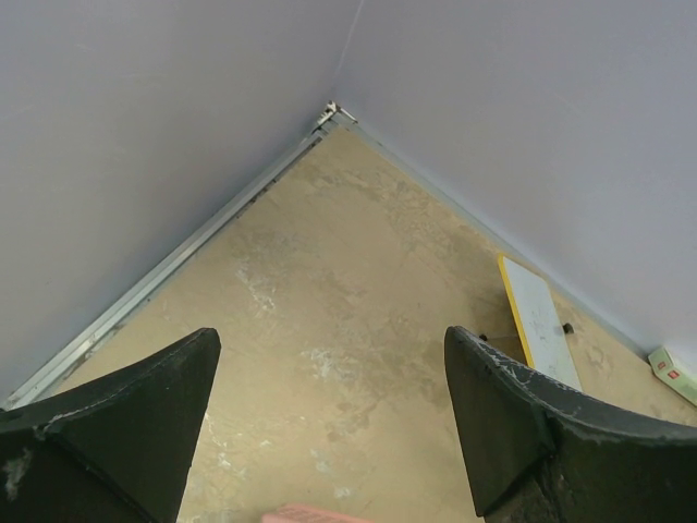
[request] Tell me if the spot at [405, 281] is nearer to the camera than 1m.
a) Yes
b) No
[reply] a
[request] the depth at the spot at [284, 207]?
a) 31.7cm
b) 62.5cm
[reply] b
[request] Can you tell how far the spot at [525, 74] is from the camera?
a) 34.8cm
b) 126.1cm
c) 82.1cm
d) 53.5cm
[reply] d
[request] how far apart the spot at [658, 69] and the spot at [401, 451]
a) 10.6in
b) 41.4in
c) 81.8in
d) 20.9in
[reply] d
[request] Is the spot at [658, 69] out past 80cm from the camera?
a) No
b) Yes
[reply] a
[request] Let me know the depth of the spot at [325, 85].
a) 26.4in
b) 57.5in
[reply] a
